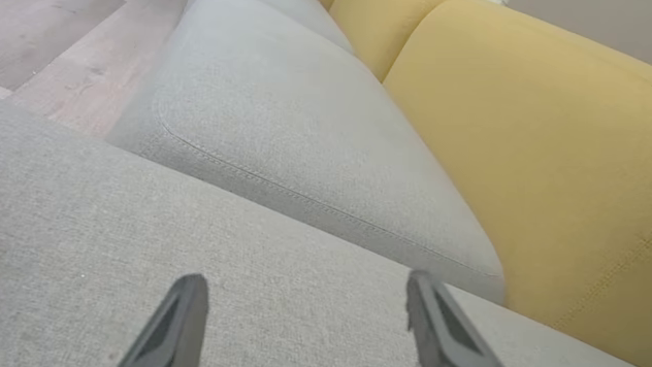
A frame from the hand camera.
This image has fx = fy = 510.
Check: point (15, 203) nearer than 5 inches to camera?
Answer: nope
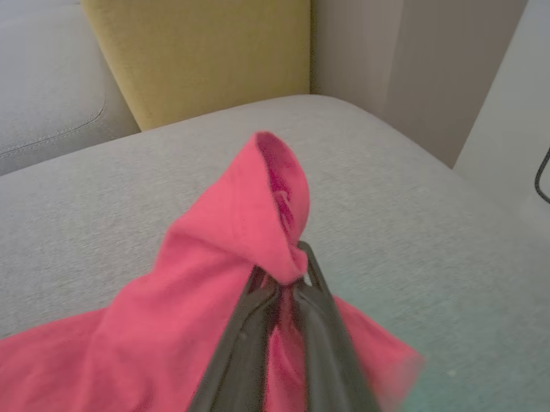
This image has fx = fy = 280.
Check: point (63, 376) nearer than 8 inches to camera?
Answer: yep
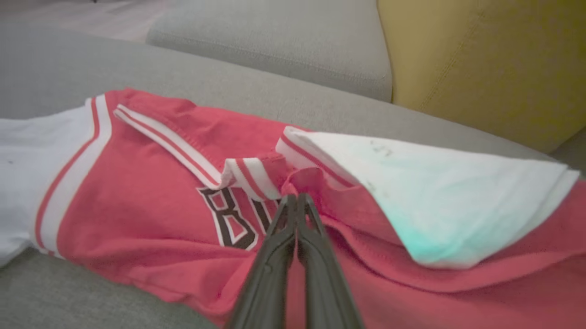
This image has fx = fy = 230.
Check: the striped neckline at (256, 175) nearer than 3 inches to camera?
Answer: nope
